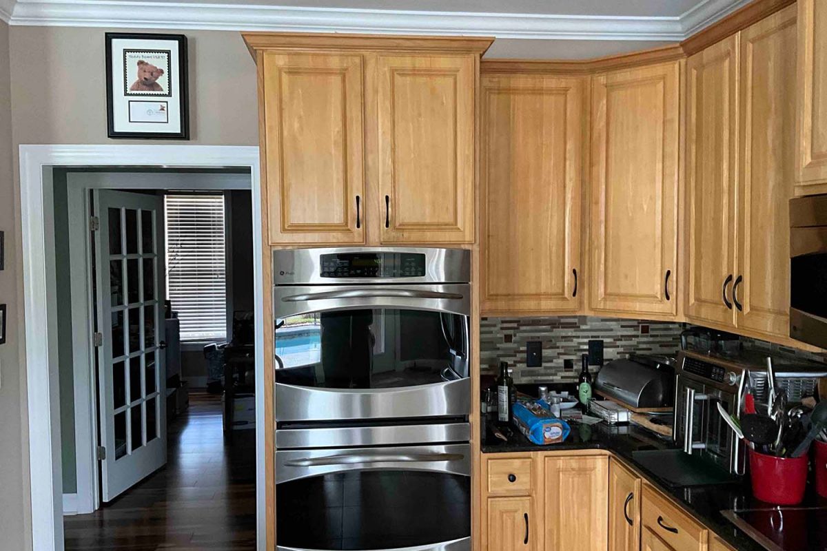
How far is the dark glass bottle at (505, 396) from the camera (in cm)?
263.5
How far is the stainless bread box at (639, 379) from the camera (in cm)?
263.5
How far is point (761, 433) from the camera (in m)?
1.88
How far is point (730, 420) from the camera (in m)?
1.97
